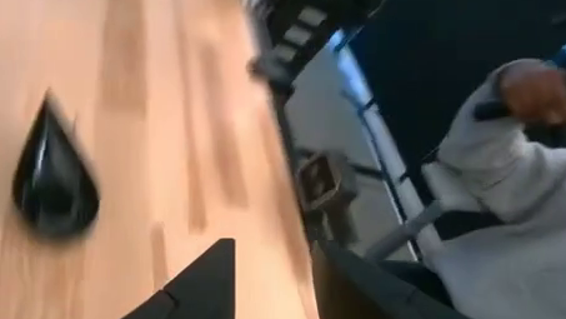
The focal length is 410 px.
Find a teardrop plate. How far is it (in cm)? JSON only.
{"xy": [53, 185], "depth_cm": 24.9}
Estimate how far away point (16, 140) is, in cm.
26.5
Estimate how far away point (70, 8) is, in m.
0.360
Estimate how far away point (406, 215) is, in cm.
210.0
